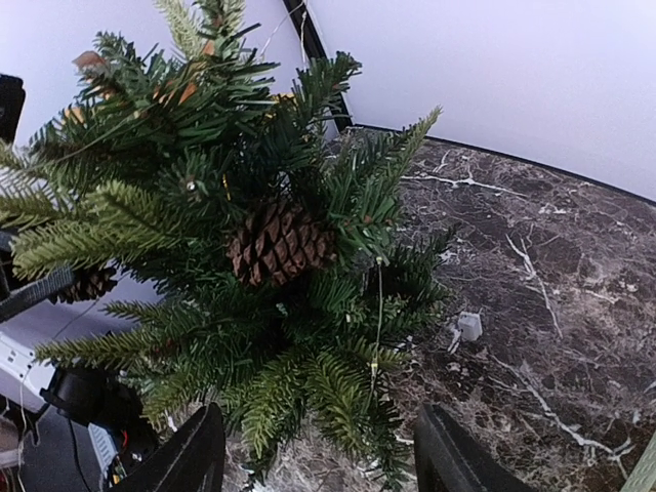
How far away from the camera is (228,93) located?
124 millimetres

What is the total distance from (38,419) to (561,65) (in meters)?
1.142

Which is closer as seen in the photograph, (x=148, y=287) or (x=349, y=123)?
(x=148, y=287)

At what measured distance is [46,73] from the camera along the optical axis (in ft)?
1.297

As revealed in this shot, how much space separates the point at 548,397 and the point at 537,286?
0.468 feet

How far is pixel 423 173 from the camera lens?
58.9cm

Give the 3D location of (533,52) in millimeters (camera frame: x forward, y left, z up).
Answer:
(397, -317, 286)

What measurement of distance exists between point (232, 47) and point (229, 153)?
42mm

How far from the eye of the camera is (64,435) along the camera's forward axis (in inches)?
18.50

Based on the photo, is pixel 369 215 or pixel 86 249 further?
pixel 369 215

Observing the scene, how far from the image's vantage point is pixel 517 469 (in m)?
0.257

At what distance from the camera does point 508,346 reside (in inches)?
13.67

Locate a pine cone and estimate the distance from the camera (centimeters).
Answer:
(279, 244), 13.7 centimeters

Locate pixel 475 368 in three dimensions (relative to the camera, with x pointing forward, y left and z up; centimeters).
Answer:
(34.7, -17.3, -13.5)

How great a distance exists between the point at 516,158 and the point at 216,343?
589 mm

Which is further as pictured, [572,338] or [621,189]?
[621,189]

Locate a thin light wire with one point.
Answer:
(379,306)

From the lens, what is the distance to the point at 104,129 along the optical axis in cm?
9.0

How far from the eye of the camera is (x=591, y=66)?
1.116 feet
